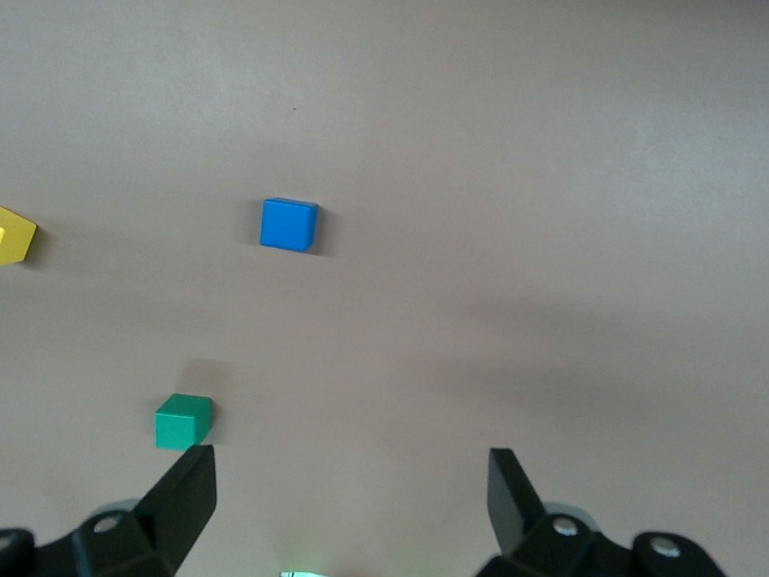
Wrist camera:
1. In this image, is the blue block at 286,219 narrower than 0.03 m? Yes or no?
No.
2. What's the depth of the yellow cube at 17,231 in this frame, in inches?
About 20.4 in.
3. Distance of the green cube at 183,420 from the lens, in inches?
About 21.8 in.
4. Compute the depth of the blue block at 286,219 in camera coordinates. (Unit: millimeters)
About 488 mm.
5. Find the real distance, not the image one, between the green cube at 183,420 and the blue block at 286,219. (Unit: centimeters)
About 27.7 cm.
